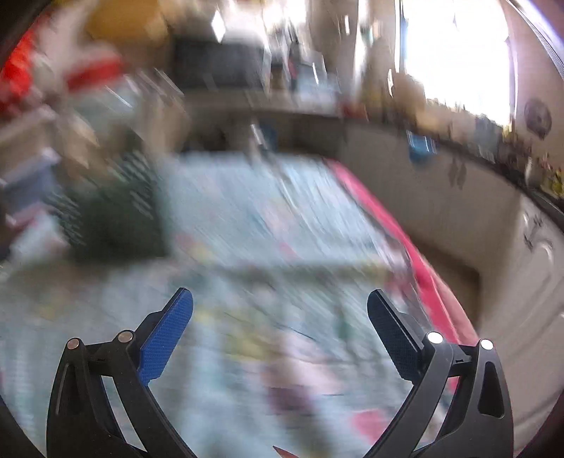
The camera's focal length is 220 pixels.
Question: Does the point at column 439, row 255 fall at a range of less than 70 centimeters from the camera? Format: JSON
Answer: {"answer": false}

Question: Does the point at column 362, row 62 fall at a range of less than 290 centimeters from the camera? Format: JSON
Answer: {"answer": true}

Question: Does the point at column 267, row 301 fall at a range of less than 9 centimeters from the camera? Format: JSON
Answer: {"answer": false}

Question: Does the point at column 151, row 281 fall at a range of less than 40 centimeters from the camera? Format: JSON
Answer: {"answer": true}

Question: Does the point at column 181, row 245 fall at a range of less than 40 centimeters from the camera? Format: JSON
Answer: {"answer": true}

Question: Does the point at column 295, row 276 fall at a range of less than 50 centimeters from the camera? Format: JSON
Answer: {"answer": true}

